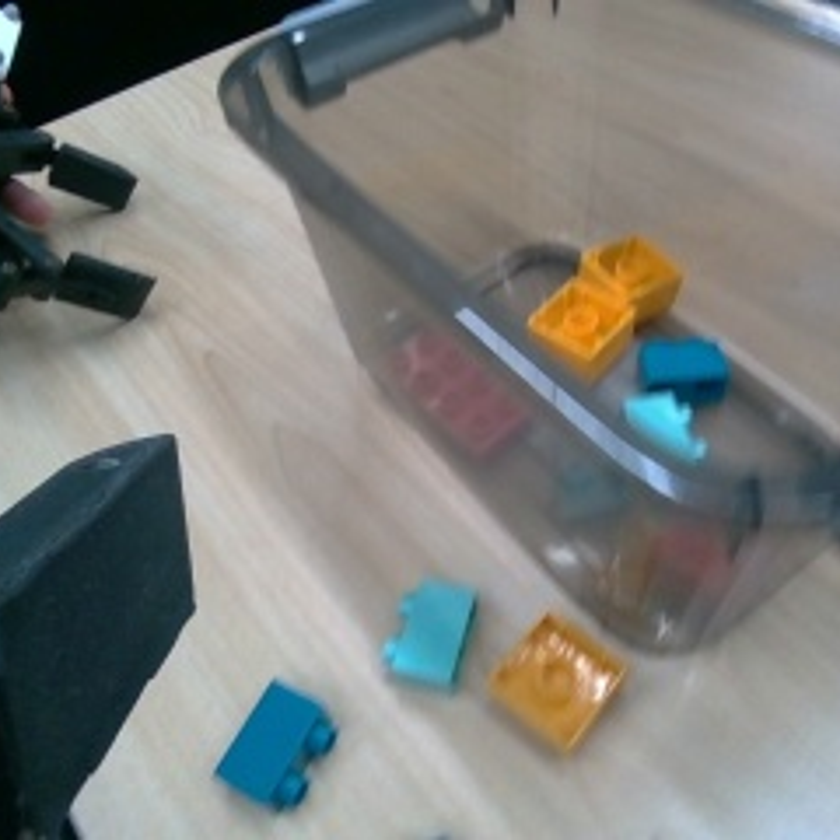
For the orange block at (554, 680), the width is 3.1 cm.
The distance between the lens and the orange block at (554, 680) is 23.5 cm.
